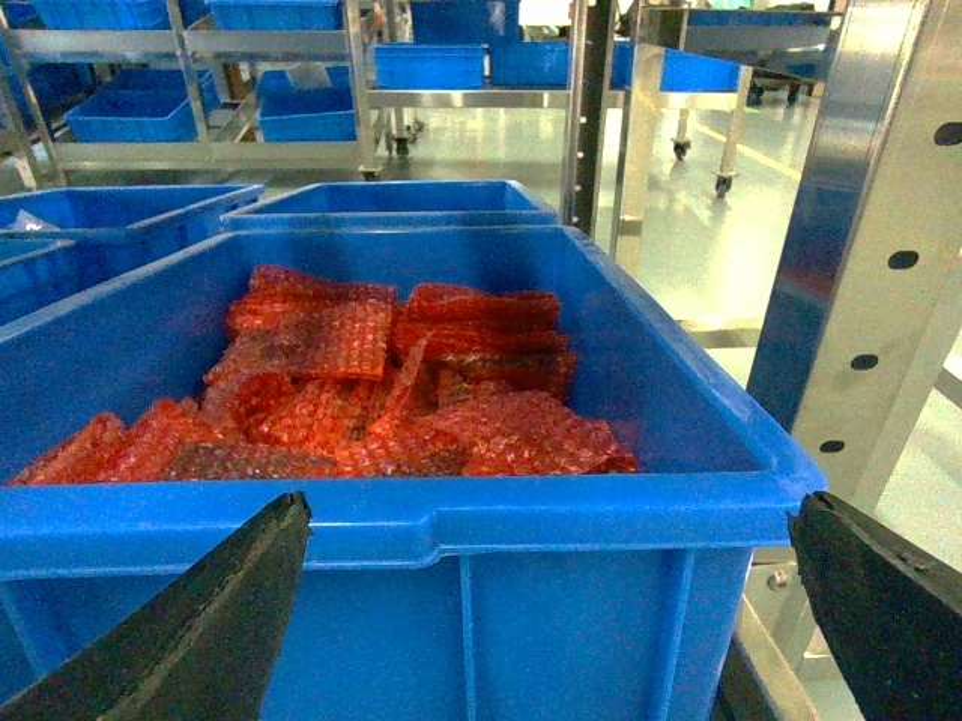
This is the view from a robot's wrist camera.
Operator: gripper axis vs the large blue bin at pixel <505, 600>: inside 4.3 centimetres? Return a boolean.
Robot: false
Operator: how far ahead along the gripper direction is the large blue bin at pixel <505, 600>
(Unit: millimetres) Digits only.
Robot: 51
